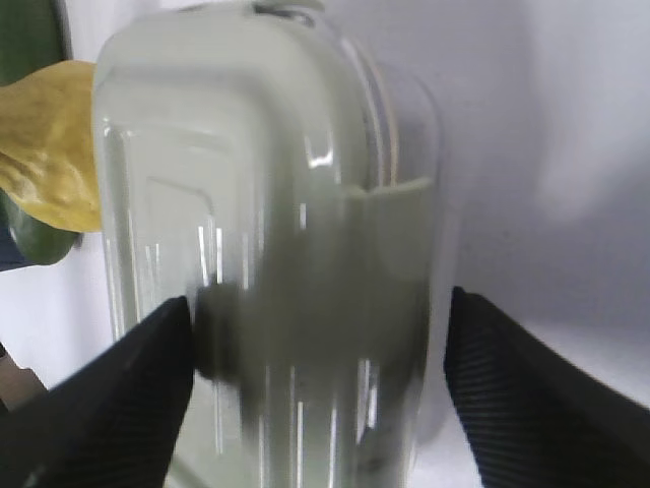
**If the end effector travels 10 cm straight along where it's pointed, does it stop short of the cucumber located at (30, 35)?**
Yes

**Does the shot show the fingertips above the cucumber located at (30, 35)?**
No

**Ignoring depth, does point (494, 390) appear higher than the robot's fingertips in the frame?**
No

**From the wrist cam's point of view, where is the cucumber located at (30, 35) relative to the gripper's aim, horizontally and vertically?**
Left 15.9 cm / up 5.4 cm

